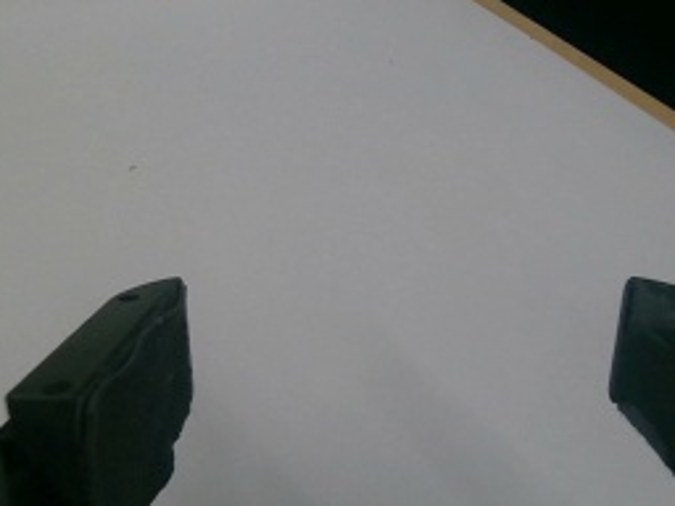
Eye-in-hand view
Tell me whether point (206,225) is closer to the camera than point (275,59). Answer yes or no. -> yes
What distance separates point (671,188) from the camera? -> Point (671,188) sits about 33 centimeters away.
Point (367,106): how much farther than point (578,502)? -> Close to 13 centimeters.
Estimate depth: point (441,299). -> Maybe 21 centimeters.
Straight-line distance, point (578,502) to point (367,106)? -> Roughly 21 centimeters.
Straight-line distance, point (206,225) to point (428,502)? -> I get 12 centimeters.
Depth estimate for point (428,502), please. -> Close to 16 centimeters.
